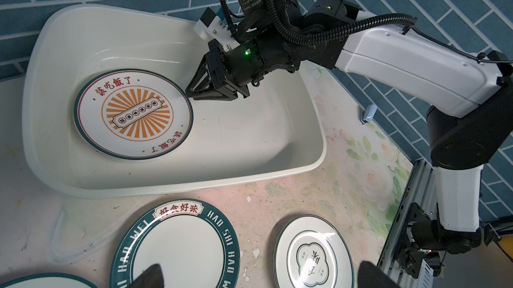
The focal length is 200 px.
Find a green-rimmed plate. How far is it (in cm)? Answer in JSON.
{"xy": [183, 236], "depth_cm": 32.5}
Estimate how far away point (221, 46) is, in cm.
31.9
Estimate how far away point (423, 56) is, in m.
0.222
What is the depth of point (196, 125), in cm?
41.4
